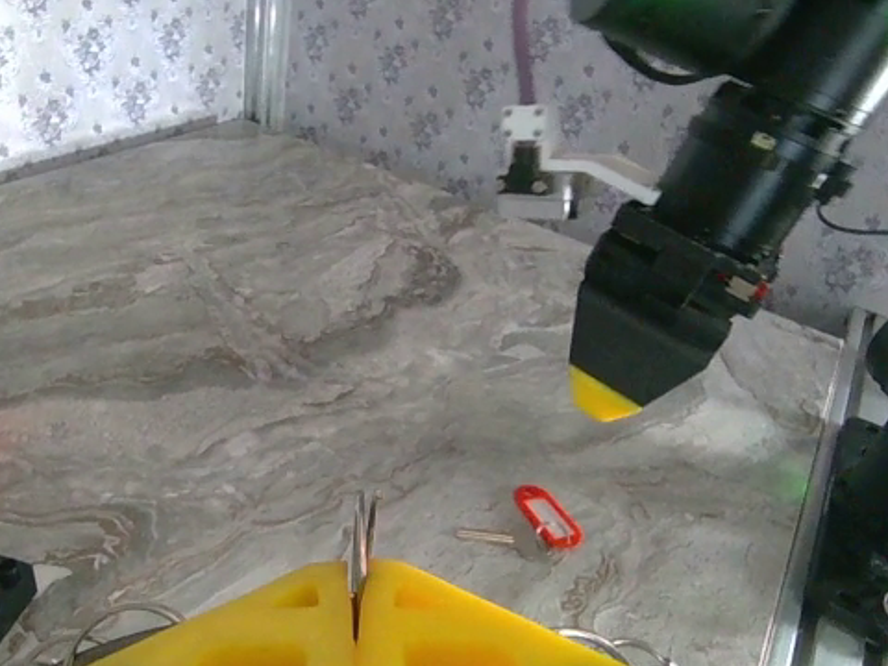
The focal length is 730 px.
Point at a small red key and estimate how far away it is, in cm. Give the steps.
Position in the image: (557, 528)
Endpoints: (519, 487), (574, 547)
Span in pixels = sqrt((574 - 519)^2 + (547 - 487)^2) = 81 px
Real span ≈ 4.5 cm
Distance = focal length * real span / span in pixels = 730 * 4.5 / 81 = 40.6 cm
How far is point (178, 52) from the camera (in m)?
0.861
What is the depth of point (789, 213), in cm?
28.1
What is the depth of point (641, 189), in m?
0.309
